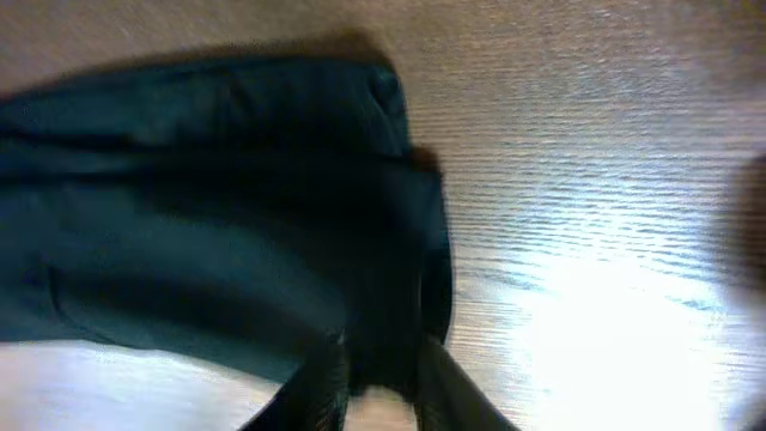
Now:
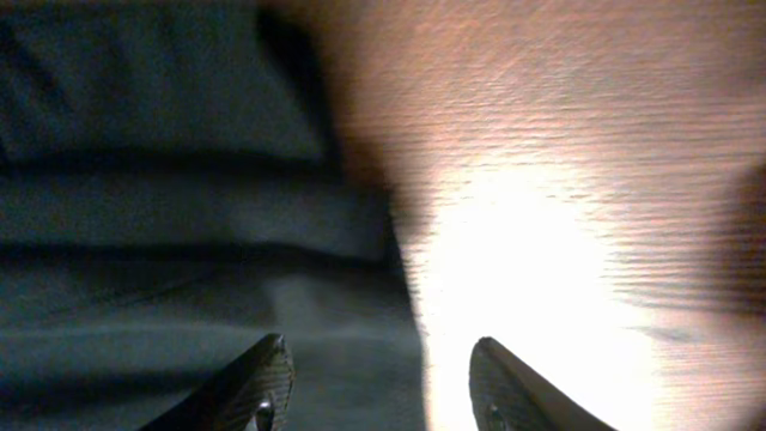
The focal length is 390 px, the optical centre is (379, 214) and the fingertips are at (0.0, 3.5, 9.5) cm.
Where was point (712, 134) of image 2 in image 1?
[721, 125]
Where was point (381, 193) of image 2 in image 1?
[438, 174]
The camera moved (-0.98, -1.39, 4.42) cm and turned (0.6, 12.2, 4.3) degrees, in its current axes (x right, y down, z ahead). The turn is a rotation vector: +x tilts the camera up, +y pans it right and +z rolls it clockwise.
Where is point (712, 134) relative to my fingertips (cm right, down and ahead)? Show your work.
Match in image 1: (721, 125)
Lens distortion: small
Corrected for the turn = (721, 125) rotated by (-0.6, -12.2, -4.3) degrees = (589, 122)
Disparity in x = 589 - 712 = -123 px
Pixels from centre = 589 - 379 = 210 px
Depth = (focal length × move right - pixels from centre × move ahead) / disparity = (390 × (-0.98) - 210 × 4.42) / (-123) = (-382.2 - 928.2) / (-123) = -1310.4 / (-123) = 10.7 cm
Right of the camera ≈ 9.3 cm
Down from the camera ≈ -2.2 cm
Offset = (right, down, depth) - fingertips = (9.3, -2.2, 10.7) - (0.0, 3.5, 9.5) = (9.3, -5.7, 1.2) cm
Between the fingers? no
